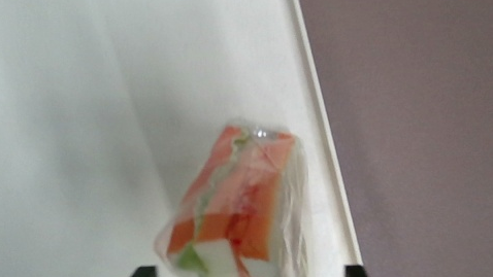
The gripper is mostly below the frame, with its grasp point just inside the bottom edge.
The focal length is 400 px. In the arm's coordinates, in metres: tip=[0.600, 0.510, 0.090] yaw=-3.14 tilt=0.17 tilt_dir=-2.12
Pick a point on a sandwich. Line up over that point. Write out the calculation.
Sandwich: pixel (243, 233)
Going straight down, the gripper lands at: (254, 275)
Error right in the image ≈ -0.004 m
Error up in the image ≈ 0.019 m
Image right, in the arm's axes = (cos(yaw), sin(yaw)) = (cos(-3.14), sin(-3.14)) = (-1.000, -0.002)
Image up, in the arm's axes = (-sin(yaw), cos(yaw)) = (0.002, -1.000)
Move = error right × image right + error up × image up = -0.004 × (-1.000, -0.002) + 0.019 × (0.002, -1.000) = (0.004, -0.019) m
Target = tip + move = (0.600, 0.510) + (0.004, -0.019) = (0.604, 0.491) m
Distance to move = √(0.004² + (-0.019)²) = 0.019 m
Lined up to begin with (within 0.02 m)? 0.019 < 0.02, so yes
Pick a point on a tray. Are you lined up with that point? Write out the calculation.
Tray: pixel (68, 46)
Going straight down, the gripper lands at: (254, 275)
Error right in the image ≈ -0.112 m
Error up in the image ≈ 0.114 m
Image right, in the arm's axes = (cos(yaw), sin(yaw)) = (cos(-3.14), sin(-3.14)) = (-1.000, -0.002)
Image up, in the arm's axes = (-sin(yaw), cos(yaw)) = (0.002, -1.000)
Move = error right × image right + error up × image up = -0.112 × (-1.000, -0.002) + 0.114 × (0.002, -1.000) = (0.112, -0.114) m
Target = tip + move = (0.600, 0.510) + (0.112, -0.114) = (0.712, 0.396) m
Distance to move = √(0.112² + (-0.114)²) = 0.160 m
Lined up (within 0.02 m)? 0.160 ≥ 0.02, so no
